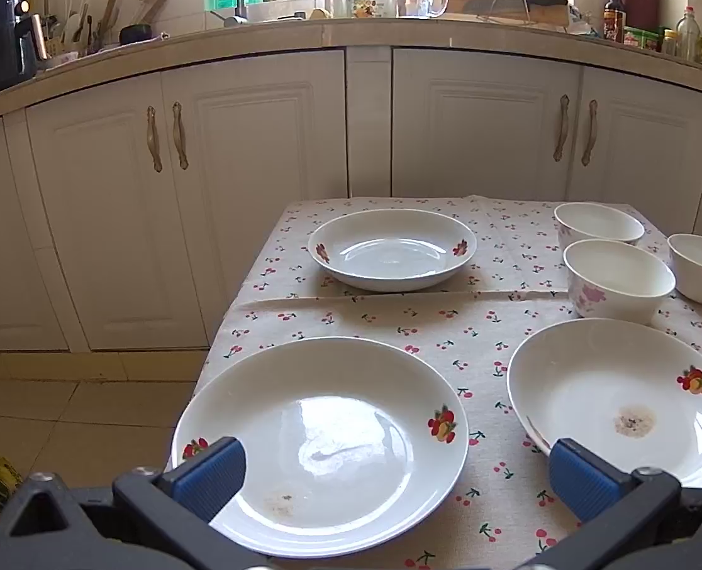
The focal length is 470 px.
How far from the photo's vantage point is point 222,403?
1.020ft

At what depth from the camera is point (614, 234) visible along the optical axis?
51.1 centimetres

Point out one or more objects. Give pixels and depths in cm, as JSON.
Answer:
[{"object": "white fruit-patterned china plates", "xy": [321, 443], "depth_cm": 29.4}, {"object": "cherry-print tabletop", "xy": [404, 324], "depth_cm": 41.9}]

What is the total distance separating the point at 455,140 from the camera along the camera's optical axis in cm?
89.0

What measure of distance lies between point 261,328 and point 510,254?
0.300 m

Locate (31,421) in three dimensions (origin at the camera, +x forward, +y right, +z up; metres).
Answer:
(1.076, -0.927, -0.356)

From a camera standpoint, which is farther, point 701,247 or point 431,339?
point 701,247

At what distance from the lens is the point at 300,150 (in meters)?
0.912

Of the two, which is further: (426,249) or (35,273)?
(35,273)

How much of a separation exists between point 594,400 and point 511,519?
0.125 metres

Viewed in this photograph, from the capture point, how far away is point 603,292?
0.354 m

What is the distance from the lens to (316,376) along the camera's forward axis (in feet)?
1.113

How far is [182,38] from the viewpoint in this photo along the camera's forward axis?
2.489 ft

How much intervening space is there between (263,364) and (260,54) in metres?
0.701

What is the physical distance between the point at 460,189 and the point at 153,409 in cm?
92.0

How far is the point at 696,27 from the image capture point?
33.51 inches

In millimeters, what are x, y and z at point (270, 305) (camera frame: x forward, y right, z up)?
(462, -80, -20)

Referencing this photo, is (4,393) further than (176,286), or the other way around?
(4,393)
